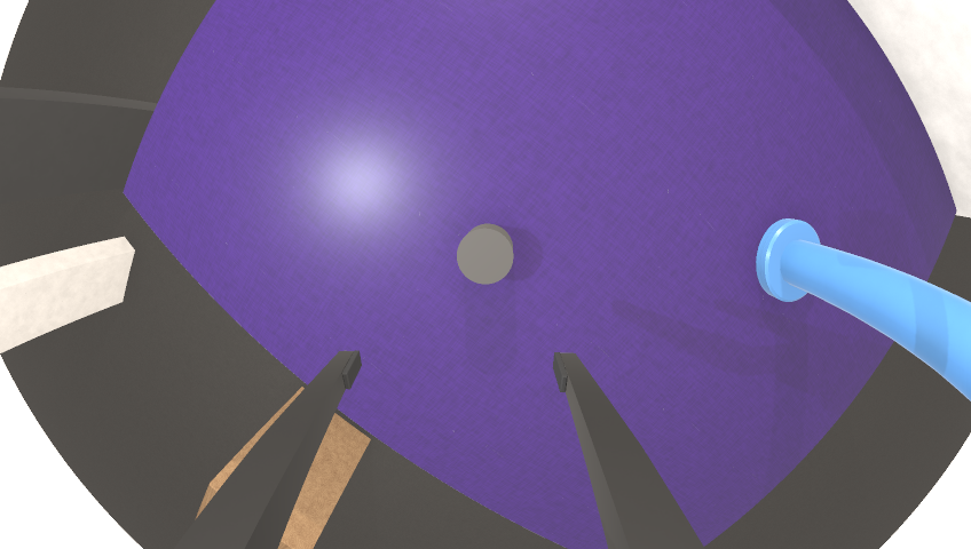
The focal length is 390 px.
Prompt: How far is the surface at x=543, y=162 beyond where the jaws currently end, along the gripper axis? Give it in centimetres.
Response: Something like 22.4 cm.

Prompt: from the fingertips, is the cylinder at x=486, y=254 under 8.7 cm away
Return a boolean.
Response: false

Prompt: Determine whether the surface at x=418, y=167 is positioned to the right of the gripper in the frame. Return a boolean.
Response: false

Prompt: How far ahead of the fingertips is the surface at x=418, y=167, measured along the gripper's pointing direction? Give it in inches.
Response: I'd say 9.2 in.

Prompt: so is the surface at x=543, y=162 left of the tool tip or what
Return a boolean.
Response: false

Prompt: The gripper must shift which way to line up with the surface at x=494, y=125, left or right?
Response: From what I can see, right.

